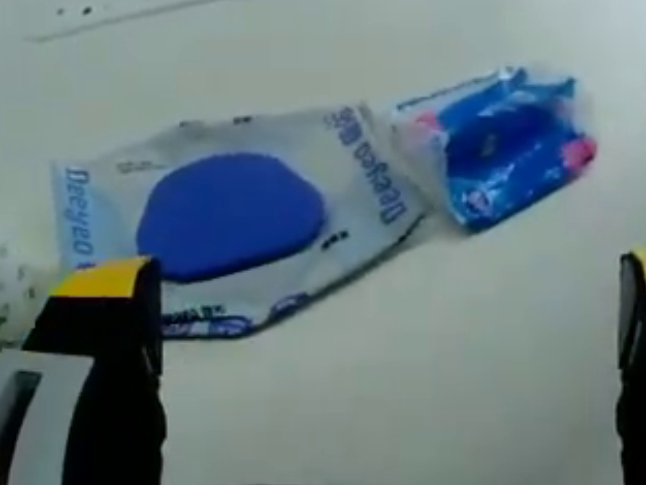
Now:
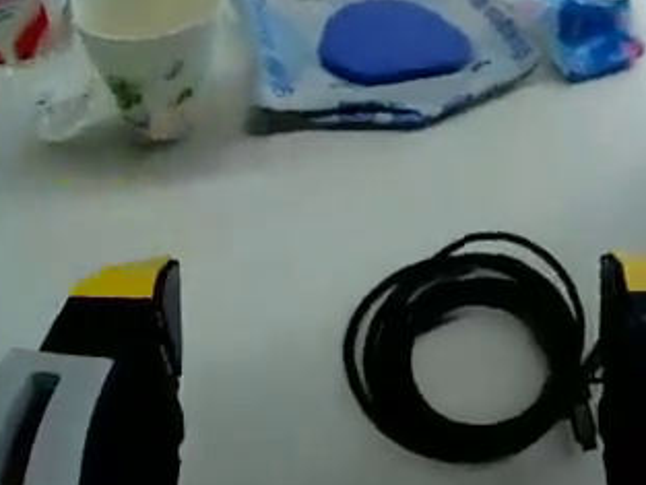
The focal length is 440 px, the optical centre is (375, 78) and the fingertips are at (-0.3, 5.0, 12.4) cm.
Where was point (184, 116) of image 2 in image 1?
[10, 331]
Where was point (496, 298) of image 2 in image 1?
out of view
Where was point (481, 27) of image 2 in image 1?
[347, 176]
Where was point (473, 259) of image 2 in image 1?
out of view
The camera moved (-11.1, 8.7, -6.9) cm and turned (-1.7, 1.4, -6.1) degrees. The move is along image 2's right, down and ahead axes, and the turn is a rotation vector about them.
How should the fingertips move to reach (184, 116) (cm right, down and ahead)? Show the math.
In image 1: (10, 331)
Lens distortion: too large to triangulate
Estimated depth: about 20.8 cm
Right of the camera: about -9.7 cm
Down from the camera: about 1.9 cm
From the fingertips = (right, down, depth) - fingertips = (-9.7, 1.9, 20.8) - (-0.3, 5.0, 12.4) = (-9.4, -3.1, 8.4) cm
Between the fingers? no
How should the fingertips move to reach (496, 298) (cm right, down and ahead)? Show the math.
In image 1: out of view, so can't triangulate
Estimated depth: about 18.8 cm
Right of the camera: about 5.9 cm
Down from the camera: about 10.6 cm
From the fingertips = (right, down, depth) - fingertips = (5.9, 10.6, 18.8) - (-0.3, 5.0, 12.4) = (6.2, 5.6, 6.4) cm
Between the fingers? no
